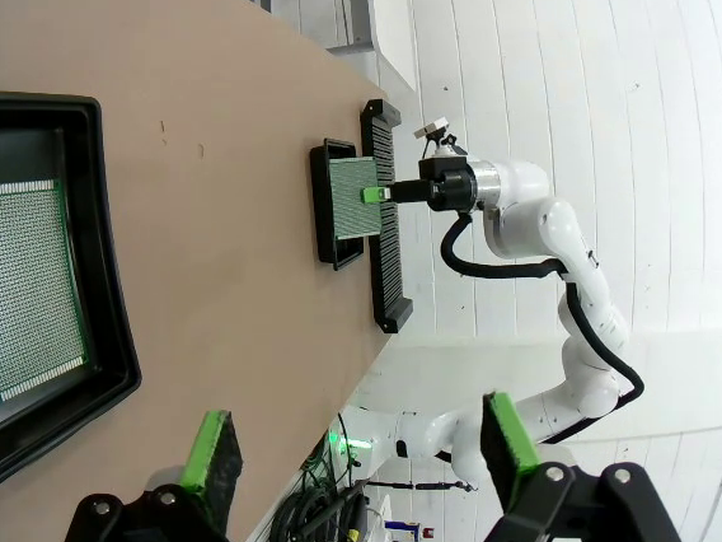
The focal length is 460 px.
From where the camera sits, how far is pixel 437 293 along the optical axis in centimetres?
214.2

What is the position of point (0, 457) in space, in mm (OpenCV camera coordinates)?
(-187, 96, 171)

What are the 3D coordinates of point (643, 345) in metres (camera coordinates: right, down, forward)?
(1.318, 0.349, 1.851)

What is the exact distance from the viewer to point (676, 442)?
191.0 centimetres

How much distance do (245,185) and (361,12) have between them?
817mm

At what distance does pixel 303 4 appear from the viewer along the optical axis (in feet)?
6.754

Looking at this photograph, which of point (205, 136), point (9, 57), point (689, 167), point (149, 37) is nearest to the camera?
point (9, 57)

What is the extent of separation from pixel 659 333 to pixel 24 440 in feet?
7.490

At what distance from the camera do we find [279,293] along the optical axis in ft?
1.766

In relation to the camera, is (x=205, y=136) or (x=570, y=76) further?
(x=570, y=76)

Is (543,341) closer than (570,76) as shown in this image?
No

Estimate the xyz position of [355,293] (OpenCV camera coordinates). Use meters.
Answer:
(-0.010, 0.040, 0.819)

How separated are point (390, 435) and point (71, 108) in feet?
3.294

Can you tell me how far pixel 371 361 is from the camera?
35.45 inches

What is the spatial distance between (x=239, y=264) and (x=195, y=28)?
0.237m

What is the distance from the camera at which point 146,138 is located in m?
0.321

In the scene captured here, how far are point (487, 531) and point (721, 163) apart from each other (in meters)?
2.310

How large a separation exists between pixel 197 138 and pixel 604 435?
228.6cm

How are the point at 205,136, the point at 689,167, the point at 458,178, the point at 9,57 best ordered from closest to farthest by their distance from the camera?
1. the point at 9,57
2. the point at 205,136
3. the point at 458,178
4. the point at 689,167

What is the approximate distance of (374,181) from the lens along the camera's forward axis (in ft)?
2.374

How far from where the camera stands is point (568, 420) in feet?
2.728

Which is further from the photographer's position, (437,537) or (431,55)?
(437,537)

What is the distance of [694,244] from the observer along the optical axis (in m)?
1.743
